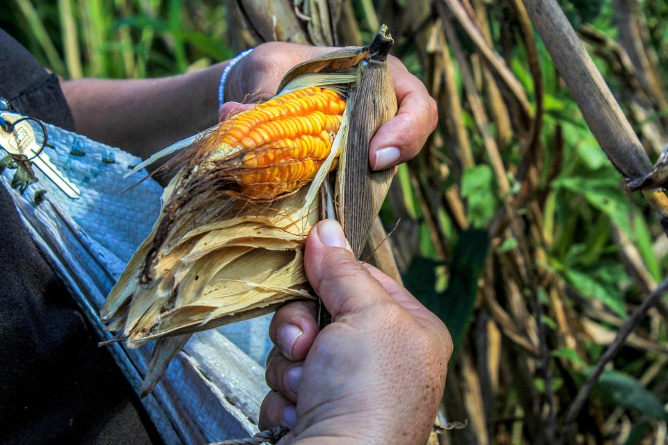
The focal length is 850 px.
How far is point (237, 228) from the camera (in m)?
0.431
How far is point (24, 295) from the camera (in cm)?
44.6
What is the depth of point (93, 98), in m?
0.619
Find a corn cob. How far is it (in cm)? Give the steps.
Pixel: (246, 238)
Edges: (129, 343), (391, 40)
Apparent size = sqrt((391 - 129)^2 + (343 - 40)^2) = 401 px
True size: about 20.4 cm
Depth = focal length * true size / apparent size = 850 * 20.4 / 401 = 43.2 cm
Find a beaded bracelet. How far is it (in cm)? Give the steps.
Pixel: (227, 73)
Edges: (218, 106), (250, 48)
Apparent size = sqrt((250 - 218)^2 + (106 - 48)^2) = 66 px
True size: about 4.3 cm
Depth = focal length * true size / apparent size = 850 * 4.3 / 66 = 55.4 cm
